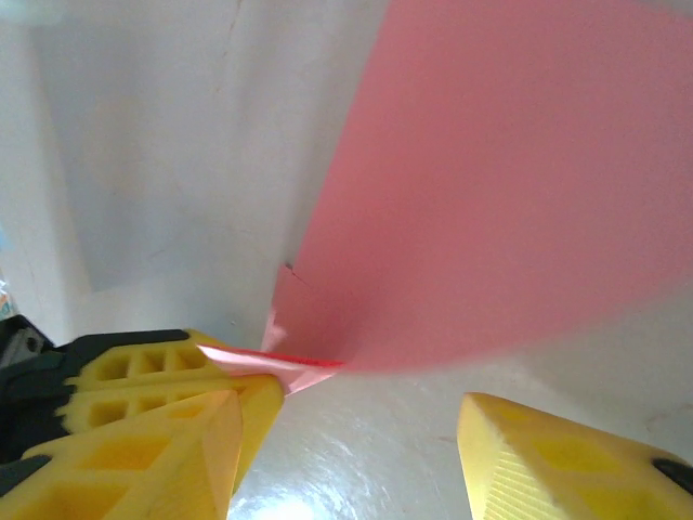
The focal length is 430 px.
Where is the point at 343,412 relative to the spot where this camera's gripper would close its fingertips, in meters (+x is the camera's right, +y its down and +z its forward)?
(-0.002, 0.020, 0.056)

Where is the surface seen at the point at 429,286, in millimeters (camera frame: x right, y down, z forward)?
(23, 7, 114)

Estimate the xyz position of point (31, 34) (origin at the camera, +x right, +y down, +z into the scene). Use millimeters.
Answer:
(-189, -137, 256)

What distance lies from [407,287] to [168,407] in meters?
0.07

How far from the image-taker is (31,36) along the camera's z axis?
257mm

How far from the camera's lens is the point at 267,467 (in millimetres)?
195

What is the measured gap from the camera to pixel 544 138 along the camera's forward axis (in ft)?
0.28

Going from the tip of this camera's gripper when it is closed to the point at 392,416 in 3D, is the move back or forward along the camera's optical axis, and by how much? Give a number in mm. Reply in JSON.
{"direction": "forward", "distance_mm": 40}

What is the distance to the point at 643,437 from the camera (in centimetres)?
8.8

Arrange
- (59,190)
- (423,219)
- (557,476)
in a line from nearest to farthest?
(557,476) < (423,219) < (59,190)

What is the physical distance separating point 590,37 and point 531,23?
1.2 centimetres

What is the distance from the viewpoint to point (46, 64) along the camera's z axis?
0.25 meters

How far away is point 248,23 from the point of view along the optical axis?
0.13m

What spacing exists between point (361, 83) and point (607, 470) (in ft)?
0.33

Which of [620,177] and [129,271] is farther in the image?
[129,271]

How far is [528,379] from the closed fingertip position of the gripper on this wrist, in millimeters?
44

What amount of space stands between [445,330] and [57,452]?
3.43 inches

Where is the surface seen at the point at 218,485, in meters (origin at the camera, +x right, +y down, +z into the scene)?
(-0.024, 0.043, 0.080)

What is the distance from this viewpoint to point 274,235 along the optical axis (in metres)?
0.15

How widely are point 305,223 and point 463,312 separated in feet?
0.19

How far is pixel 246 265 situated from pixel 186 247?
0.04 m

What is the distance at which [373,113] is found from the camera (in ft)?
0.37

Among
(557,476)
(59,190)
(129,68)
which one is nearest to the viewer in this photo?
(557,476)

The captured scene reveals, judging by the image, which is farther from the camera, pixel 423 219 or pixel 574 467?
pixel 423 219

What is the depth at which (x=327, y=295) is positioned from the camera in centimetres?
14.1

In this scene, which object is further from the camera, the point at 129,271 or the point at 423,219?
the point at 129,271

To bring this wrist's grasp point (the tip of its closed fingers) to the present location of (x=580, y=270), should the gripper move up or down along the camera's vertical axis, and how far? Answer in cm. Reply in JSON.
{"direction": "up", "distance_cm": 3.1}
